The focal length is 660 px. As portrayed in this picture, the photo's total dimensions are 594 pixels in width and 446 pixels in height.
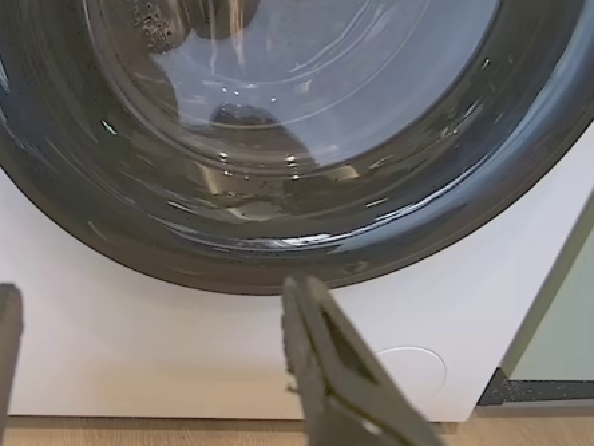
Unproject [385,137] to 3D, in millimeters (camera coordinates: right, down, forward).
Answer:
(67, -68, 539)

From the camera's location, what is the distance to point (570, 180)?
2.017ft

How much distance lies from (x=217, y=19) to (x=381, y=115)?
15.0cm

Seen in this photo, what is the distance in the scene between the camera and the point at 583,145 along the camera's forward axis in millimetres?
598

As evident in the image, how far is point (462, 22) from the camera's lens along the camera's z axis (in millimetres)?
507

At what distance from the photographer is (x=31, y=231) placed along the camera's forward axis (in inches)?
20.19

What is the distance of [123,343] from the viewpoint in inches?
23.78

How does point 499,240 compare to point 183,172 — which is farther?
point 499,240

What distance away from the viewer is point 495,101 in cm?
52.5

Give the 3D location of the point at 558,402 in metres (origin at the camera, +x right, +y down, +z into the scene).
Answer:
(0.296, 0.207, 0.823)

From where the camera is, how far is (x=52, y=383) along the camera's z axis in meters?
0.619

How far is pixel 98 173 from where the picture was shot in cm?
48.0

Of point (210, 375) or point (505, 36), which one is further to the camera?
point (210, 375)

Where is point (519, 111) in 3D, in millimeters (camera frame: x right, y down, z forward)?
(163, -83, 527)

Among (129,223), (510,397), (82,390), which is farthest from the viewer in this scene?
(510,397)

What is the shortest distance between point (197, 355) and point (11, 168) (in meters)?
0.271

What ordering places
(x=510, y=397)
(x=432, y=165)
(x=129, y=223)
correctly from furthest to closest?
(x=510, y=397) → (x=432, y=165) → (x=129, y=223)

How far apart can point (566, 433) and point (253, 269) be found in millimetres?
511

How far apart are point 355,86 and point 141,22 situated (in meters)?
0.173

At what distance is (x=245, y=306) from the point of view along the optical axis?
607 mm

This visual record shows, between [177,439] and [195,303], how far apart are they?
193 millimetres

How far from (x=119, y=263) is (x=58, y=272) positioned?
0.235 feet

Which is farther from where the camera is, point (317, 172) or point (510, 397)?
point (510, 397)
